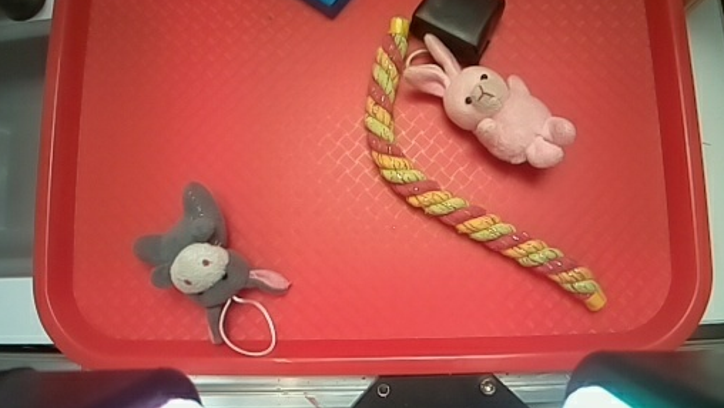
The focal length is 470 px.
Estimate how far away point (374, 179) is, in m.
0.300
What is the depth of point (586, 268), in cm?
28.4
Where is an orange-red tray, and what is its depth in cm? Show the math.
Location: (538, 321)
Opposite edges: (43, 144), (696, 129)
Size in pixels = √((696 − 43)² + (144 − 129)²) = 653 px
True size ≈ 42.1 cm
Depth = focal length × true size ÷ size in pixels = 470 × 42.1 ÷ 653 = 30.3 cm
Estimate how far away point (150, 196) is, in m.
0.302
